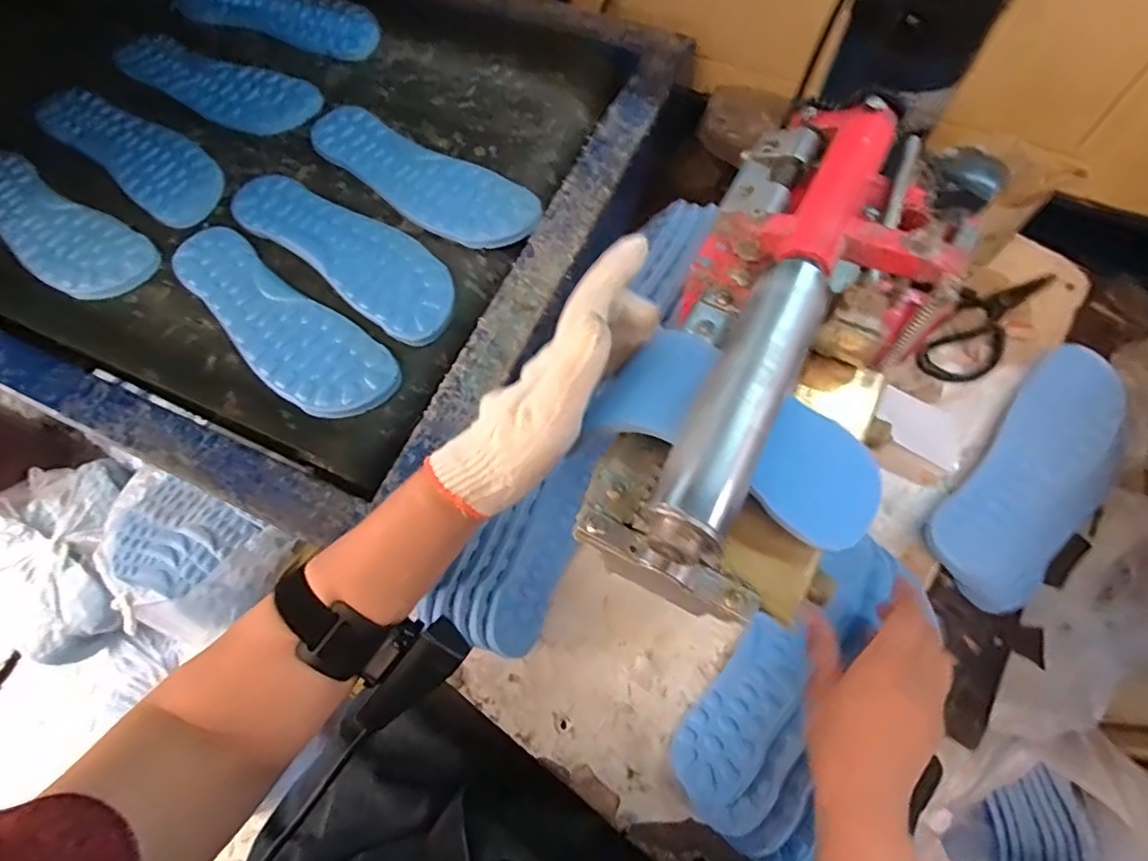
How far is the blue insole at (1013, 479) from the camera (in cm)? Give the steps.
Edges: (1113, 368), (959, 591)
Actual size: about 22.8 cm
Size in the image = sqrt((1113 - 959)^2 + (591 - 368)^2) = 271 px
Focal length: about 600 px
Distance from the camera = focal length * actual size / size in the image = 600 * 22.8 / 271 = 50.5 cm
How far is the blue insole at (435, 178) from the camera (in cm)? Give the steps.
Edges: (310, 128), (529, 234)
Actual size: about 22.1 cm
Size in the image = sqrt((529 - 310)^2 + (234 - 128)^2) = 243 px
Distance from the camera = focal length * actual size / size in the image = 600 * 22.1 / 243 = 54.6 cm
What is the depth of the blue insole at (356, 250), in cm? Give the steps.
Edges: (249, 180), (446, 326)
Actual size: about 21.2 cm
Size in the image = sqrt((446 - 249)^2 + (326 - 180)^2) = 245 px
Distance from the camera = focal length * actual size / size in the image = 600 * 21.2 / 245 = 51.9 cm
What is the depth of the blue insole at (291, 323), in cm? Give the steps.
Edges: (175, 250), (377, 406)
Actual size: about 20.9 cm
Size in the image = sqrt((377 - 175)^2 + (406 - 250)^2) = 255 px
Distance from the camera = focal length * actual size / size in the image = 600 * 20.9 / 255 = 49.2 cm
